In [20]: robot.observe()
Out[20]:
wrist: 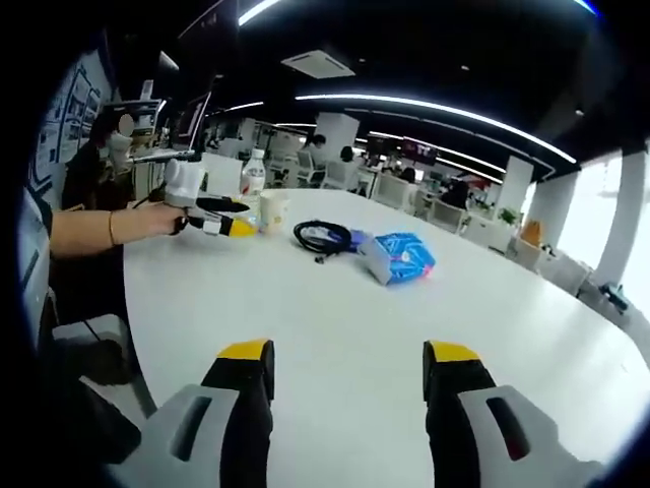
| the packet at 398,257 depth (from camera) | 0.40 m |
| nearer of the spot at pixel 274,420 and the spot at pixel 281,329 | The spot at pixel 274,420 |
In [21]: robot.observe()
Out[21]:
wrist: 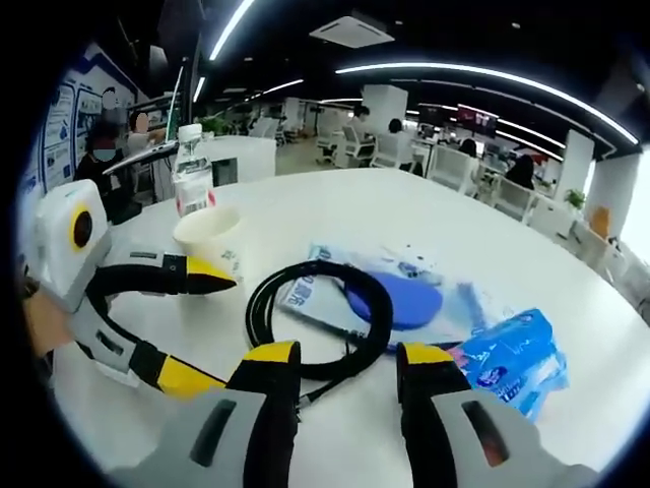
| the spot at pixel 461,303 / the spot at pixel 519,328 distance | 0.10 m |
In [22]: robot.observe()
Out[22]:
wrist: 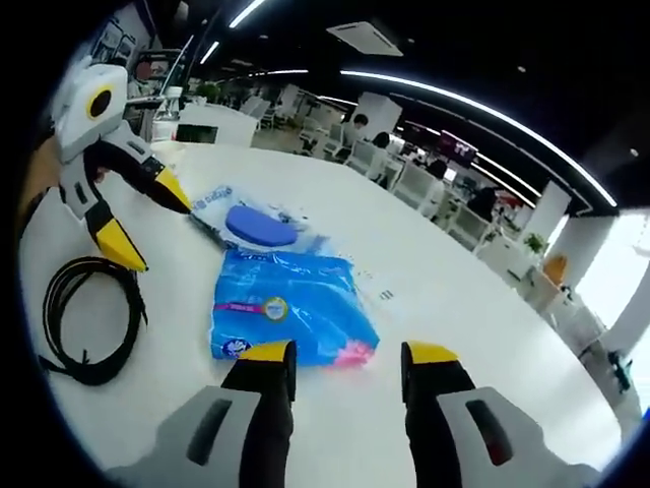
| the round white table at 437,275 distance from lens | 0.43 m |
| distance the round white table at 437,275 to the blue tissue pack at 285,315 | 0.37 m |
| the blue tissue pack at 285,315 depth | 0.15 m |
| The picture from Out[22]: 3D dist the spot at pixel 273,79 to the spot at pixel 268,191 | 5.83 m |
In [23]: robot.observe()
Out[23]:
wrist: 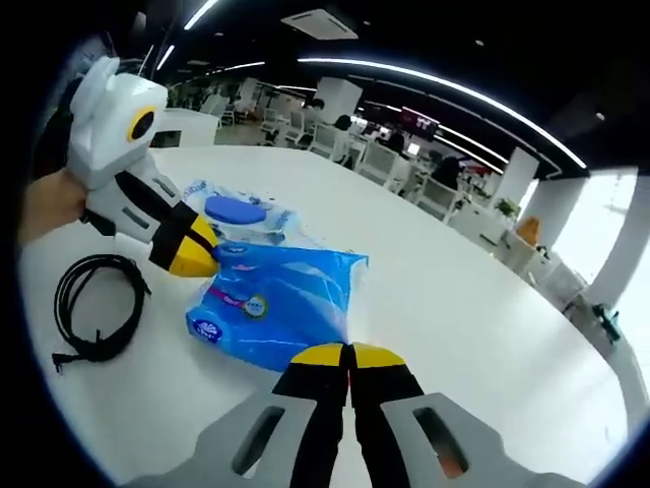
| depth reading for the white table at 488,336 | 0.29 m |
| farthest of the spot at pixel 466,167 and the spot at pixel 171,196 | The spot at pixel 466,167 |
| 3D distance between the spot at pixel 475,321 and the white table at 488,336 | 0.04 m |
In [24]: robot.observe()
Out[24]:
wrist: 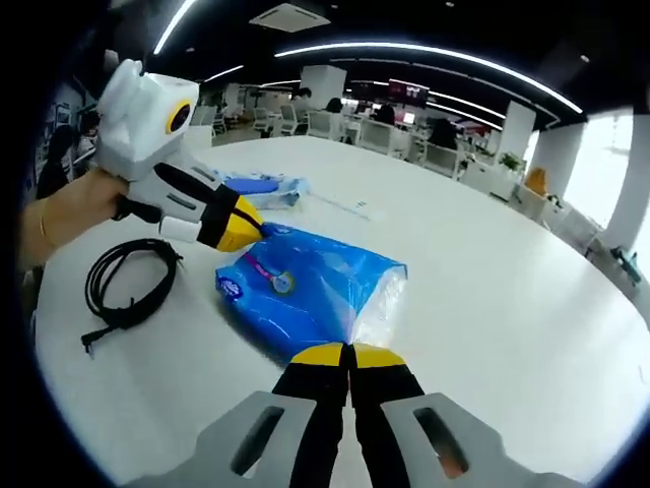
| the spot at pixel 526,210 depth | 2.28 m |
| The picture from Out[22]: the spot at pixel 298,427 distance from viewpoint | 0.12 m |
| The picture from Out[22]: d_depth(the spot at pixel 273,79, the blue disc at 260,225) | 3.80 m |
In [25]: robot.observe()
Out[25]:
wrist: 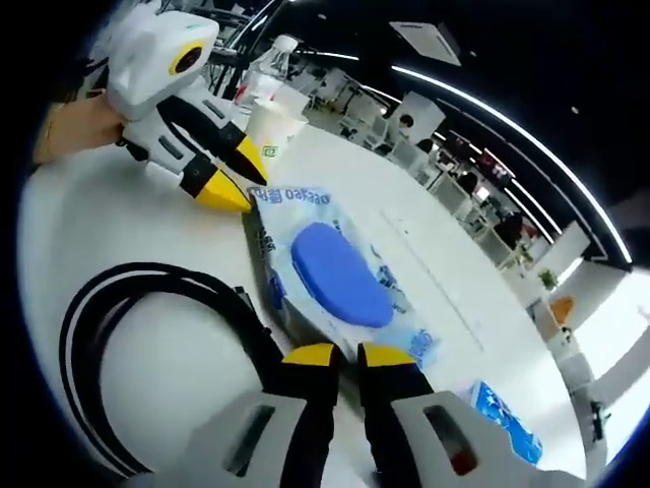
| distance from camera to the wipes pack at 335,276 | 0.16 m |
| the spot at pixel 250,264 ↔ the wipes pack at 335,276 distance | 0.07 m |
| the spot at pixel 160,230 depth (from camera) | 0.12 m |
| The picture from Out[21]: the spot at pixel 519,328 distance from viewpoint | 0.11 m |
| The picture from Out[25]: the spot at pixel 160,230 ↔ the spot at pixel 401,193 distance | 0.57 m |
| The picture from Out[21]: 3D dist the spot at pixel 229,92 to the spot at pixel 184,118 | 5.60 m |
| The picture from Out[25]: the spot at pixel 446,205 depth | 2.35 m |
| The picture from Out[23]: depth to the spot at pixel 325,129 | 2.77 m |
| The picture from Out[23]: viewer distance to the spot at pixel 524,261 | 2.19 m |
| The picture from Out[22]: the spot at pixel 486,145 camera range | 3.98 m |
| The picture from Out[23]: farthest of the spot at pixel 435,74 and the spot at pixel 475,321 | The spot at pixel 435,74 |
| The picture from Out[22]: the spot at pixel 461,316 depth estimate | 0.33 m |
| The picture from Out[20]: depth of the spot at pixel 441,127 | 4.39 m |
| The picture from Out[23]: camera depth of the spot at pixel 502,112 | 2.91 m |
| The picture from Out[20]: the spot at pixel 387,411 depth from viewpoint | 0.16 m |
